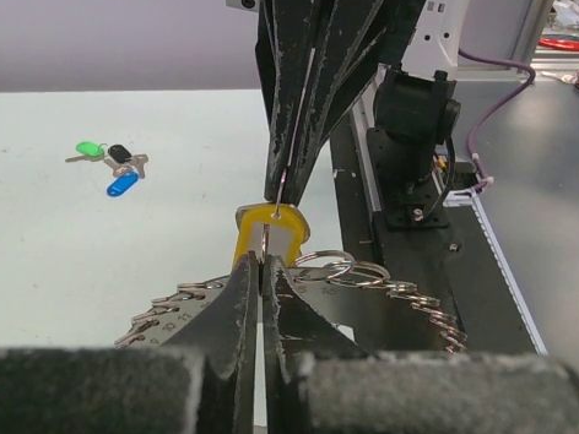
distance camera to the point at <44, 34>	31.2 in
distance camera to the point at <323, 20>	5.7 in
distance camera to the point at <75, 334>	17.6 in
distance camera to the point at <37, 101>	30.0 in
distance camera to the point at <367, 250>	21.5 in
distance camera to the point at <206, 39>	31.6 in
